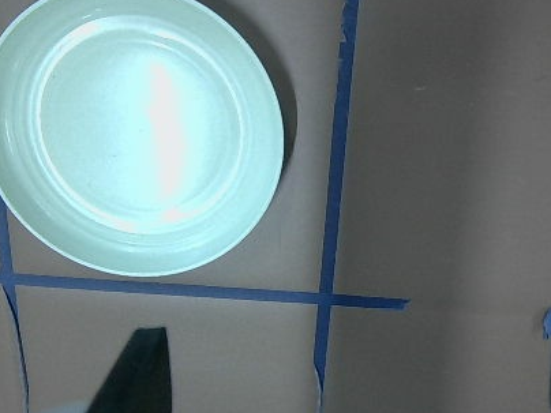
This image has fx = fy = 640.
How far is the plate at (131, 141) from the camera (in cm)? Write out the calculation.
Real size ≈ 19.5 cm
Opposite edges: (18, 16), (241, 239)
Apparent size = sqrt((241 - 18)^2 + (239 - 16)^2) = 315 px
Distance from the camera = focal length * real size / apparent size = 640 * 19.5 / 315 = 39.6 cm
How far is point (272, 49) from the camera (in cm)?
41.2
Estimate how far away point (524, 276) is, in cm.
46.7
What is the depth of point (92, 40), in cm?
40.2
